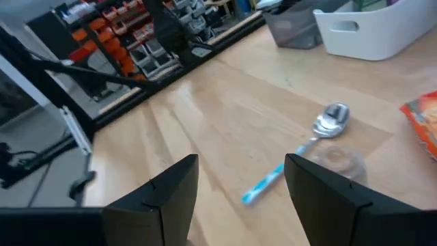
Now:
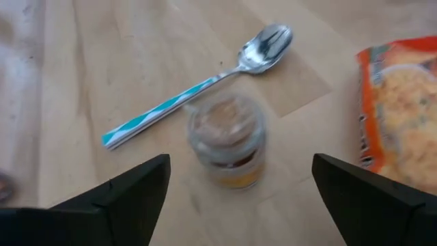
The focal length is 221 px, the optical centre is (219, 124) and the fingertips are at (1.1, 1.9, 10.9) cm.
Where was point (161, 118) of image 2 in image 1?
[276, 179]
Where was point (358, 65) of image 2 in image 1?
[404, 115]
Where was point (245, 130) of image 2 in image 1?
[353, 161]
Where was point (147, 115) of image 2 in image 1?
[267, 178]
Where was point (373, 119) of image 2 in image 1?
[431, 143]
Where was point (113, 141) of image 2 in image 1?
[252, 198]
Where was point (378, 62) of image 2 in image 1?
[416, 110]
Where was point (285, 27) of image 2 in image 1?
[341, 104]
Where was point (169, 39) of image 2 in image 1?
[257, 129]
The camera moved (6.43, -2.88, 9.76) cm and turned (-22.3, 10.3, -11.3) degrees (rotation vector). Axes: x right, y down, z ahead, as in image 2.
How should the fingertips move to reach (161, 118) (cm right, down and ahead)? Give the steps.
Match in image 1: (276, 179)
Lens distortion: small
Without the rotation = (276, 179) rotated by (22.3, -10.3, 11.3) degrees = (231, 97)
Disparity in x = 231 − 161 = 70 px
Pixels from centre = 231 − 219 = 12 px
Depth = (focal length × move right − pixels from centre × move ahead) / disparity = (221 × 6.43 − 12 × 9.76) / 70 = (1421.03 − 117.12) / 70 = 1303.91 / 70 = 18.6 cm
Right of the camera = (x − centre x) × depth / focal length = (161 − 219) × 18.6 / 221 = -4.9 cm
Down from the camera = (y − centre y) × depth / focal length = (118 − 124) × 18.6 / 221 = -0.5 cm
From the fingertips = (right, down, depth) − fingertips = (-4.9, -0.5, 18.6) − (1.1, 1.9, 10.9) = (-6.0, -2.4, 7.7) cm
Between the fingers? no
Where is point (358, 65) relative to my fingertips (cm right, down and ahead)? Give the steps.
Match in image 1: (404, 115)
Lens distortion: small
Without the rotation = (404, 115) rotated by (22.3, -10.3, 11.3) degrees = (360, 62)
Disparity in y = 62 − 65 = -3 px, too small to triangulate
Depth by eye ≈ 17.8 cm
Right of the camera = (x − centre x) × depth / focal length = (358 − 219) × 17.8 / 221 = 11.2 cm
Down from the camera = (y − centre y) × depth / focal length = (65 − 124) × 17.8 / 221 = -4.8 cm
From the fingertips = (right, down, depth) − fingertips = (11.2, -4.8, 17.8) − (1.1, 1.9, 10.9) = (10.1, -6.7, 6.9) cm
Between the fingers? no
